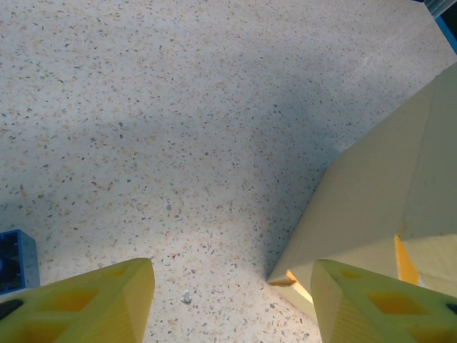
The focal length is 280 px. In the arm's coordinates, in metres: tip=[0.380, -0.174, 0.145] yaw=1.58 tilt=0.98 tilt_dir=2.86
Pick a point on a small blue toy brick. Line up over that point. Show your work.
Small blue toy brick: at (19, 273)
Going straight down, the gripper lands at: (162, 289)
Gap right in the picture ≈ -0.084 m
Gap up in the picture ≈ 0.004 m
Picture right, in the arm's axes = (cos(yaw), sin(yaw)) = (cos(1.58), sin(1.58)) = (-0.009, 1.000)
Picture up, in the arm's axes = (-sin(yaw), cos(yaw)) = (-1.000, -0.009)
Move = gap right · picture right + gap up · picture up = -0.084 · (-0.009, 1.000) + 0.004 · (-1.000, -0.009) = (-0.003, -0.084) m
Target = tip + move = (0.380, -0.174) + (-0.003, -0.084) = (0.377, -0.258) m
Distance to move = √((-0.003)² + (-0.084)²) = 0.084 m
Already lined up (within 0.02 m)? 0.084 ≥ 0.02, so no
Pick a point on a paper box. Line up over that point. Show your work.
Paper box: at (380, 214)
Going straight down, the gripper lands at: (162, 289)
Gap right in the picture ≈ 0.084 m
Gap up in the picture ≈ 0.032 m
Picture right, in the arm's axes = (cos(yaw), sin(yaw)) = (cos(1.58), sin(1.58)) = (-0.009, 1.000)
Picture up, in the arm's axes = (-sin(yaw), cos(yaw)) = (-1.000, -0.009)
Move = gap right · picture right + gap up · picture up = 0.084 · (-0.009, 1.000) + 0.032 · (-1.000, -0.009) = (-0.033, 0.084) m
Target = tip + move = (0.380, -0.174) + (-0.033, 0.084) = (0.347, -0.090) m
Distance to move = √((-0.033)² + 0.084²) = 0.090 m
Already lined up (within 0.02 m)? 0.090 ≥ 0.02, so no
